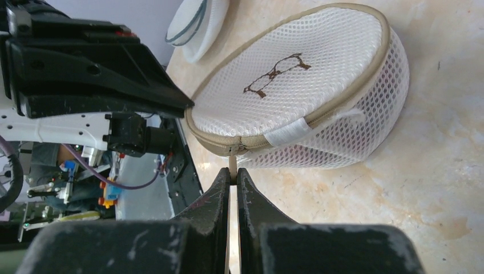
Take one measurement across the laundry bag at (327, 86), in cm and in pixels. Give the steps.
Real size ≈ 15.8 cm
Endpoints: (217, 154), (401, 42)
Size in pixels = sqrt((401 - 217)^2 + (154 - 42)^2) = 215 px
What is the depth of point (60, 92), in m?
0.185
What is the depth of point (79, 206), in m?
2.717
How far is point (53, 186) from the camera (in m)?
2.613
